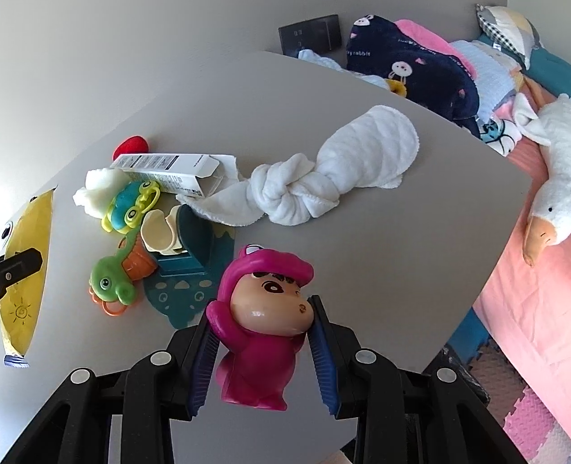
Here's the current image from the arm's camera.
**Question:** How far does the surface at column 361, row 367 lie from the point of view of this shot in centimeters?
**Answer:** 7.2

**Question:** Compared with the surface at column 322, row 258, is the surface at column 132, row 146 closer to the camera? Write 1 for yes and 0 for no.
**Answer:** 0

**Question:** From where this photo was taken, how far away is the surface at column 414, row 291 in centimeters?
**Answer:** 17.4

**Question:** Figure out whether the surface at column 54, row 113 or the surface at column 490, row 339 is nearer the camera.
**Answer:** surface at column 54, row 113

**Question:** Estimate depth: the surface at column 373, row 200. Measure in centimeters.
**Answer:** 22.0

**Question:** So how far is the surface at column 414, row 291 from the surface at column 132, row 146 in centimeters?
**Answer:** 32.2

